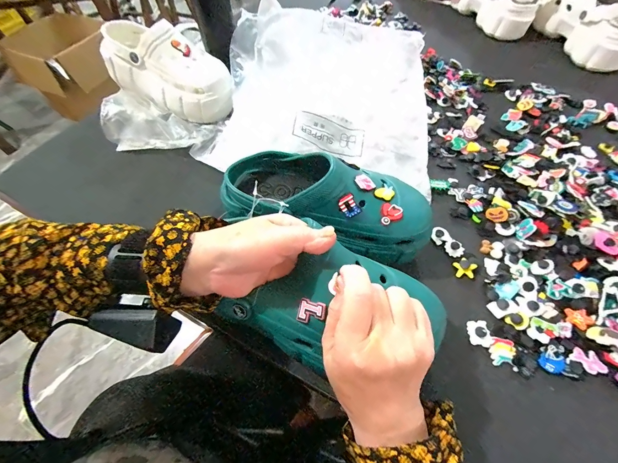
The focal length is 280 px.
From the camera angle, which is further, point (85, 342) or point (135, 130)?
point (85, 342)

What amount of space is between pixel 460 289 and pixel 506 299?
0.048 meters

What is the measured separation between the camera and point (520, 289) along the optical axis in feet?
1.086

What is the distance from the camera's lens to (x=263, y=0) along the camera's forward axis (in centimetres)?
51.2

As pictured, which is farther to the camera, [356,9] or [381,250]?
[356,9]

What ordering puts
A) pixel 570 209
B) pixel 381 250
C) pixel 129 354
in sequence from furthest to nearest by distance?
pixel 129 354, pixel 570 209, pixel 381 250

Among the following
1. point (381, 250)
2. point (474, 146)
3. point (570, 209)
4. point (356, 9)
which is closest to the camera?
point (381, 250)

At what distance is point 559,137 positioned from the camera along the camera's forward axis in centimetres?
47.4

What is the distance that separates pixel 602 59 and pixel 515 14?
196 mm

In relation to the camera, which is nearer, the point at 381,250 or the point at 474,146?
the point at 381,250

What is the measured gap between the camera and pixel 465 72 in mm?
588

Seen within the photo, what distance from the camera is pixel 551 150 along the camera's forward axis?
18.26 inches

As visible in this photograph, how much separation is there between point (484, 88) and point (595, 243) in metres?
0.357

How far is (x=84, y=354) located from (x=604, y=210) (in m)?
1.564

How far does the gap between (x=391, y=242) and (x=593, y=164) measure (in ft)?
1.292

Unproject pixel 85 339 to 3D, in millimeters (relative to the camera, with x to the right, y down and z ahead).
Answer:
(-890, 432, 1133)

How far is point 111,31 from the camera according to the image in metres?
0.493

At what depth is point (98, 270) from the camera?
23.0cm

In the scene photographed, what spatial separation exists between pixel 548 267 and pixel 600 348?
9.4 centimetres

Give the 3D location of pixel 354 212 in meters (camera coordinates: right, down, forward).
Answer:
(0.048, -0.020, 0.300)

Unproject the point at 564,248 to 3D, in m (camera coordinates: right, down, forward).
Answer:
(0.325, 0.022, 0.362)

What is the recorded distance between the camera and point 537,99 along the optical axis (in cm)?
53.0

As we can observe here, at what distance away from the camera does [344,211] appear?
11.77 inches
